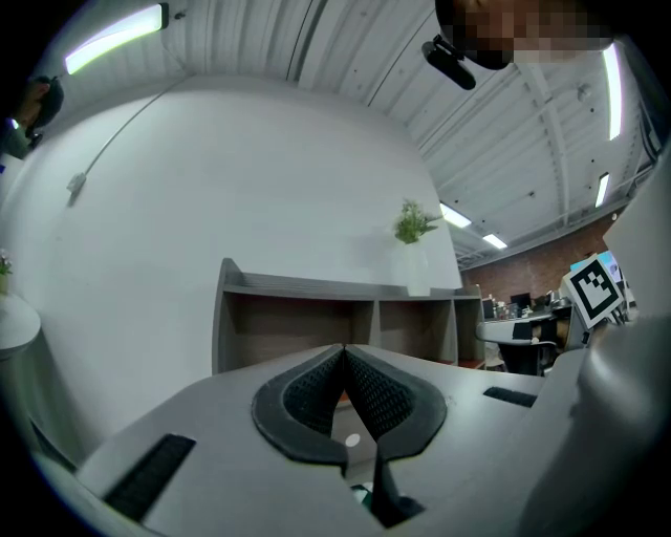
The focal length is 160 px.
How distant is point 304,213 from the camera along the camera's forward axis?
1.600 ft

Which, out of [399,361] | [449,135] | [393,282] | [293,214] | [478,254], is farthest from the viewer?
[478,254]

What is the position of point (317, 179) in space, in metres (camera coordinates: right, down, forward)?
(-0.082, -0.327, 0.546)

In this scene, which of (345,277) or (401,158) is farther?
(401,158)

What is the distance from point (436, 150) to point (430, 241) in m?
1.546

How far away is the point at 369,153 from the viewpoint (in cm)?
73.2

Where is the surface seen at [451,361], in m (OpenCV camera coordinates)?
(0.356, 0.300, 0.398)

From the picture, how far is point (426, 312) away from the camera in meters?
0.535

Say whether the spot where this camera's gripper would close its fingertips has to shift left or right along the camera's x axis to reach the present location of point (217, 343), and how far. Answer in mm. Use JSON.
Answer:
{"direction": "left", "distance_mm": 206}

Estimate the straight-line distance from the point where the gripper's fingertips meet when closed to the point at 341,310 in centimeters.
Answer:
34.1

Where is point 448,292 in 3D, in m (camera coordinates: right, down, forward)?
(0.497, 0.114, 0.636)

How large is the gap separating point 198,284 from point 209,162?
43.8cm

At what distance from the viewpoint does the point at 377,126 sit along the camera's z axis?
908 millimetres

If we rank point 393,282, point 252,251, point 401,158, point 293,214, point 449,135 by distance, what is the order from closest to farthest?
point 252,251
point 293,214
point 393,282
point 401,158
point 449,135

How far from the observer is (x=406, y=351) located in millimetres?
483

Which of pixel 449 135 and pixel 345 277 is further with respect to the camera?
pixel 449 135

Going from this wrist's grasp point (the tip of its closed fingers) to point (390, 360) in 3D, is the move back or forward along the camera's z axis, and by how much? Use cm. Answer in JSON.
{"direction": "back", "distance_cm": 2.6}

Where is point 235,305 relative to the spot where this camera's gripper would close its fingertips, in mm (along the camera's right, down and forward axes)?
(-241, 33, 204)

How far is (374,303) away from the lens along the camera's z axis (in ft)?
1.109

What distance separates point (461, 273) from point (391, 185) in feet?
19.039

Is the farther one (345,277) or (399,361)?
(345,277)

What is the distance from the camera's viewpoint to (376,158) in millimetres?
741

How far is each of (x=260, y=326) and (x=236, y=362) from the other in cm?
10.5

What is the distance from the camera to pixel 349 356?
0.100m

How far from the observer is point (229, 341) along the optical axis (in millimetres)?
266

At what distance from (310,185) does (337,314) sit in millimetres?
449

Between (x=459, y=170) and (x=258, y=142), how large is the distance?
232.1 cm
